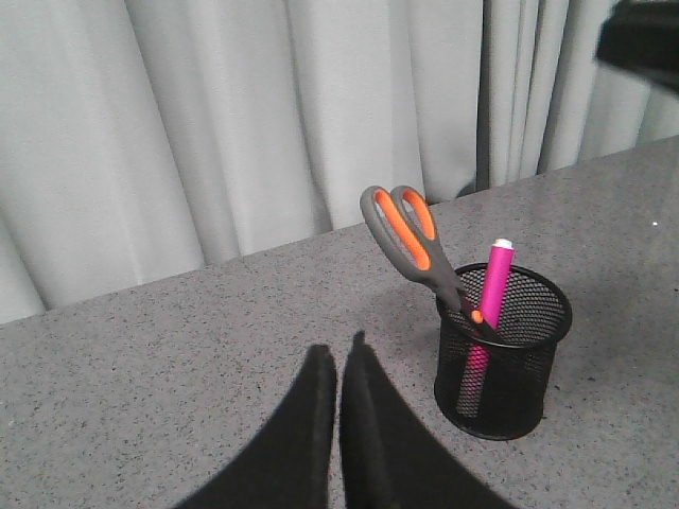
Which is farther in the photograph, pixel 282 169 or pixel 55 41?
pixel 282 169

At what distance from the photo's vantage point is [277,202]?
1.890 ft

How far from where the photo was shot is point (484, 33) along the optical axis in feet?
2.03

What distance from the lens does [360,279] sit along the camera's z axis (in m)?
0.55

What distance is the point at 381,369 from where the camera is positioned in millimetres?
99

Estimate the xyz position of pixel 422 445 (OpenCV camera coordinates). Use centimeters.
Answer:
(1.2, 3.0, 7.5)

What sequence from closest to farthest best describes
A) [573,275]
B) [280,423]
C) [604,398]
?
1. [280,423]
2. [604,398]
3. [573,275]

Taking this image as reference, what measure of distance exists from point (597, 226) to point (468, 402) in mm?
334

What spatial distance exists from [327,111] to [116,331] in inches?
11.83

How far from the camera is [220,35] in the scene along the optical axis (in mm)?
451

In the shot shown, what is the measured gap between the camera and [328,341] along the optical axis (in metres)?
0.47

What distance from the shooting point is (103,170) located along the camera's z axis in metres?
0.47

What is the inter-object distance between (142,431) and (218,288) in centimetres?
17.0

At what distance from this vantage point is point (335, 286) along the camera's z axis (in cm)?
53.6

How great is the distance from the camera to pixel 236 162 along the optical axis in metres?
0.53

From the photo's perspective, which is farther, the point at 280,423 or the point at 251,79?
the point at 251,79

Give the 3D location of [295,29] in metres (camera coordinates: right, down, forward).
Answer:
(-0.044, -0.201, 0.518)

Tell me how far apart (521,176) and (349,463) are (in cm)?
71.1

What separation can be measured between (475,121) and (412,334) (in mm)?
326

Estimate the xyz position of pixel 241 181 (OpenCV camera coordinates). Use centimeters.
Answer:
(-10.2, -5.3, 53.8)

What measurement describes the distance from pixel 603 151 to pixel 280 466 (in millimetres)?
837

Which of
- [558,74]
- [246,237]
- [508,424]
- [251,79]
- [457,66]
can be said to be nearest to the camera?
[508,424]

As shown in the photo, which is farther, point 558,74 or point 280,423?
point 558,74
